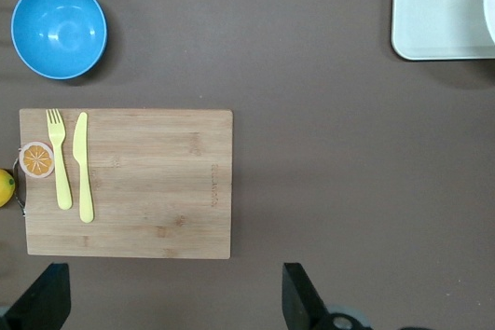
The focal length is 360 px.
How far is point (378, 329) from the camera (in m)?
0.596
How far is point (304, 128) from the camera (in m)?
0.562
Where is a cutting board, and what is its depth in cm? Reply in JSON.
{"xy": [159, 187], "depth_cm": 56.6}
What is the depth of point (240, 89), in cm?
55.8
